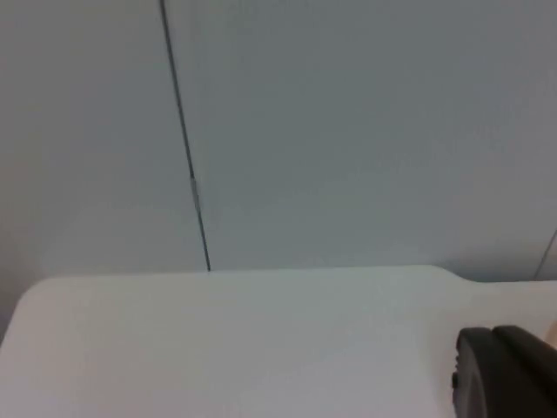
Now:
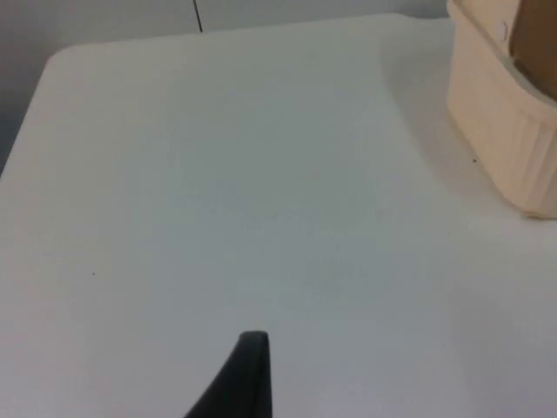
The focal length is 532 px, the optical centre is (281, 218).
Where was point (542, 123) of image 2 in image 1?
out of view
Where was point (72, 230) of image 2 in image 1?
out of view
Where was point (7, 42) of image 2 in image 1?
out of view
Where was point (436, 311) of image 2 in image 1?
out of view
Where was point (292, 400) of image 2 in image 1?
out of view
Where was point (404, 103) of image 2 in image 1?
out of view
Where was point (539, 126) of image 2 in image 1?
out of view
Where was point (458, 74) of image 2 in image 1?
out of view
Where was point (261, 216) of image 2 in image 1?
out of view
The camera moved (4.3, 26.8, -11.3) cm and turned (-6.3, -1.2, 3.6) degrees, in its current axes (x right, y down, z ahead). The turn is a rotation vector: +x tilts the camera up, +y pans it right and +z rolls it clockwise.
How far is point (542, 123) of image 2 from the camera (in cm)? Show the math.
Match in image 1: out of view, so can't triangulate
Estimated depth ≈ 41.7 cm
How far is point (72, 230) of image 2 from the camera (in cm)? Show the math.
Match in image 1: out of view, so can't triangulate
Estimated depth ≈ 52.8 cm
